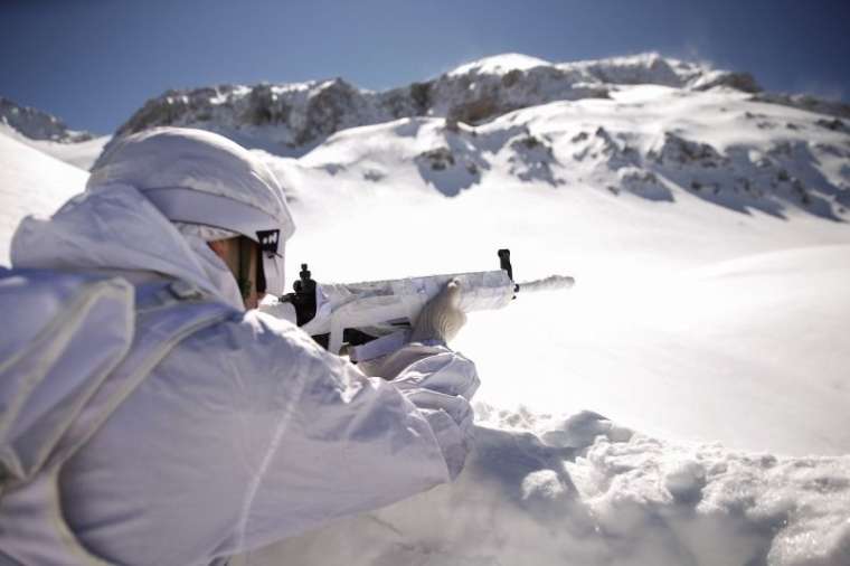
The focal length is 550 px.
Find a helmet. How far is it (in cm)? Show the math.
Location: (204, 188)
Endpoints: (114, 141), (291, 235)
Span in pixels = √((291 - 114)² + (235 - 141)²) = 200 px
Physical span ≈ 29.7 cm
Distance = focal length × physical span / span in pixels = 550 × 29.7 / 200 = 81.7 cm
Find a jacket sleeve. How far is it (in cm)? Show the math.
Location: (348, 432)
Endpoints: (252, 468), (478, 383)
Span in pixels = √((478 - 252)² + (468 - 383)²) = 241 px
Physical span ≈ 32.7 cm
Distance = focal length × physical span / span in pixels = 550 × 32.7 / 241 = 74.6 cm
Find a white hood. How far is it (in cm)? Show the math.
Location: (121, 243)
Endpoints: (22, 223), (233, 276)
Span in pixels = √((233 - 22)² + (276 - 223)²) = 218 px
Physical span ≈ 26.6 cm
Distance = focal length × physical span / span in pixels = 550 × 26.6 / 218 = 67.1 cm
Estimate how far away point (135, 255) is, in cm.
67.1
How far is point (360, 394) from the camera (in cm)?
75.6
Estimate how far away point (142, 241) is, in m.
0.68
